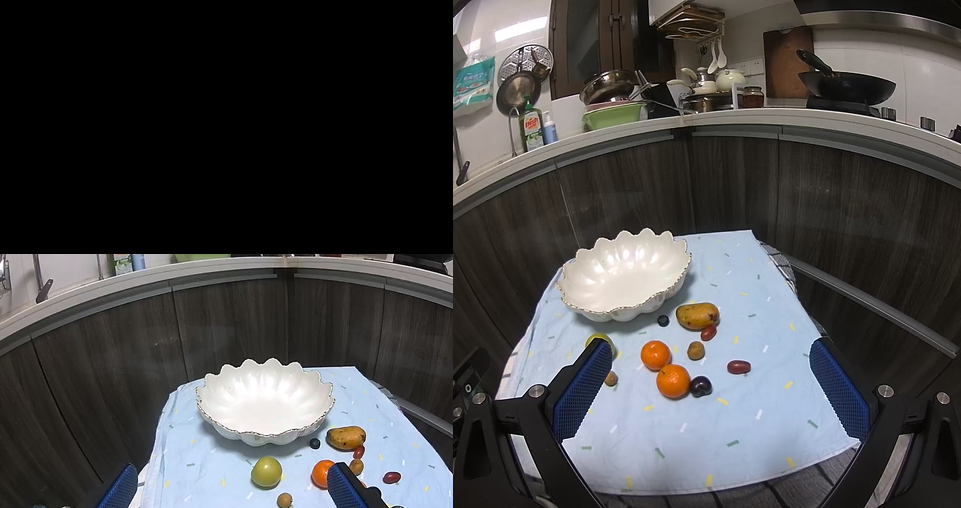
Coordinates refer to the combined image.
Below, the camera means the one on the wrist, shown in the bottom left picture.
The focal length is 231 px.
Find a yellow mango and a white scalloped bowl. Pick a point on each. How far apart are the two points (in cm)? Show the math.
Yellow mango: at (346, 437), depth: about 37.1 cm
White scalloped bowl: at (265, 402), depth: about 52.8 cm
Gap across the image: about 14.1 cm
Depth gap = 52.8 - 37.1 = 15.7 cm
Distance = sqrt(gap across the image^2 + depth gap^2) = sqrt(14.1^2 + 15.7^2) = 21.1 cm
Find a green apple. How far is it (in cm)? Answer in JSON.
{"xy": [266, 471], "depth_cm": 32.1}
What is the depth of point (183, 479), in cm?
36.4
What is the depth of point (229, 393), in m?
0.545
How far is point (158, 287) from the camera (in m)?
0.530
